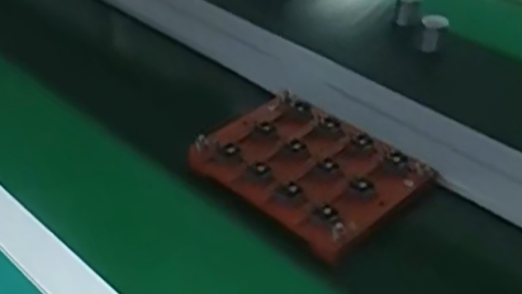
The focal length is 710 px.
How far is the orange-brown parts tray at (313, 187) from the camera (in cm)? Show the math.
Edge pixels: (188, 157), (437, 176)
Physical size ≈ 24.3 cm
Size in pixels = sqrt((437 - 188)^2 + (176 - 157)^2) = 250 px
Distance from the camera = focal length * physical size / size in pixels = 710 * 24.3 / 250 = 69.0 cm
